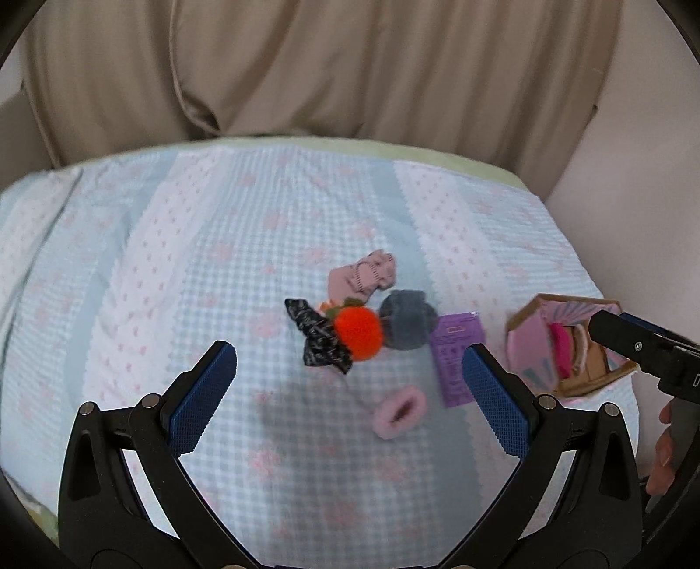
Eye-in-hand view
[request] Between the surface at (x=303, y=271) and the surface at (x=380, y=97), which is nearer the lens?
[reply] surface at (x=303, y=271)
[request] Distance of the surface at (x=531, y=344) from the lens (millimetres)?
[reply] 343
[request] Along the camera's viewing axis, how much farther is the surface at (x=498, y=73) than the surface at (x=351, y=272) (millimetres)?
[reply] 90
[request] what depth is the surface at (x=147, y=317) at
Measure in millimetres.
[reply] 360
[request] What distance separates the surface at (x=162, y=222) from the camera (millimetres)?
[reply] 501
